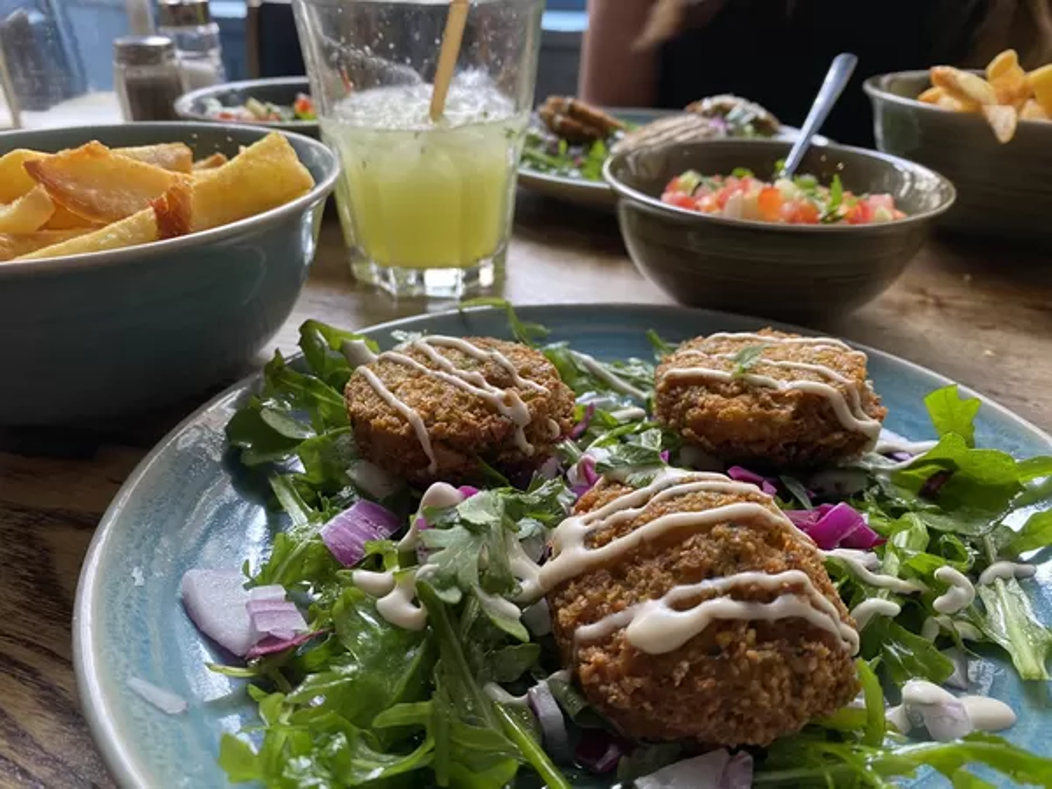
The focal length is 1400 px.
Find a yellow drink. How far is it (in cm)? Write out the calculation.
Position in the image: (426, 174)
Edge pixels: (342, 225), (525, 114)
Span in pixels = √((525 - 342)² + (225 - 114)²) = 214 px
Physical span ≈ 8.3 cm
Distance from the camera = focal length × physical span / span in pixels = 1400 × 8.3 / 214 = 54.3 cm
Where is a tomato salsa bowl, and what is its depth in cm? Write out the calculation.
Position in the image: (775, 242)
Edge pixels: (618, 218), (930, 228)
Span in pixels = √((930 - 618)² + (228 - 218)²) = 312 px
Physical span ≈ 11.1 cm
Distance from the camera = focal length × physical span / span in pixels = 1400 × 11.1 / 312 = 49.8 cm
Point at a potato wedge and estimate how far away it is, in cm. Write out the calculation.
Position in the image: (100, 181)
Edge pixels: (27, 170), (184, 177)
Span in pixels = √((184 - 27)² + (177 - 170)²) = 157 px
Physical span ≈ 4.8 cm
Distance from the camera = focal length × physical span / span in pixels = 1400 × 4.8 / 157 = 42.8 cm
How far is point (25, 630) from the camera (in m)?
0.37
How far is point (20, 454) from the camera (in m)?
0.43
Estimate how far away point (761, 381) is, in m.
0.41
